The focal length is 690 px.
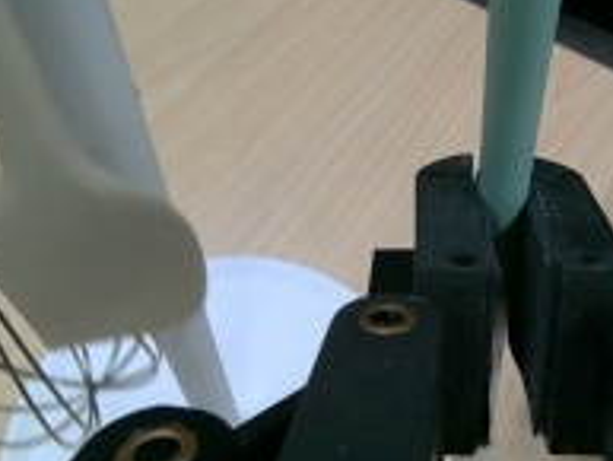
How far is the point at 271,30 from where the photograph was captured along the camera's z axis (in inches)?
21.28

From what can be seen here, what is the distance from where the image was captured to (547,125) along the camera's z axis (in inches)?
19.12

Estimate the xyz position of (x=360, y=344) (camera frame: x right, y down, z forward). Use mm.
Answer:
(6, 12, 72)

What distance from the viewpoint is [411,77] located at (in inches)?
20.17

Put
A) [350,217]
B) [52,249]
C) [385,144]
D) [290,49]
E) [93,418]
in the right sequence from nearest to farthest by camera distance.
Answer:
[52,249] → [93,418] → [350,217] → [385,144] → [290,49]

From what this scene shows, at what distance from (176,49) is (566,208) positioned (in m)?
0.476

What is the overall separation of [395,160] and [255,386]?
181mm

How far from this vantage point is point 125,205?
142 mm

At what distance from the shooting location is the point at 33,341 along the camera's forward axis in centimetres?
40.8

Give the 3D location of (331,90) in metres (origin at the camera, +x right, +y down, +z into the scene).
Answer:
(0.020, -0.102, 0.507)

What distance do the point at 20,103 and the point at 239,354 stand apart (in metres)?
0.305

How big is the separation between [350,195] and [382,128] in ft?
0.205

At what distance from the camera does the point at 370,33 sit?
0.538 metres

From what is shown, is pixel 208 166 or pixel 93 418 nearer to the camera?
pixel 93 418

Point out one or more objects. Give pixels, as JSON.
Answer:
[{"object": "whisk", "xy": [14, 354]}, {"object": "teal handle", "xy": [522, 11]}, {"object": "pole", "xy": [65, 74]}]

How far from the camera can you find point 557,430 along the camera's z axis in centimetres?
8.3

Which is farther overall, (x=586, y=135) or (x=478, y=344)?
(x=586, y=135)

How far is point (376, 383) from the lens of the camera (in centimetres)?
6.6
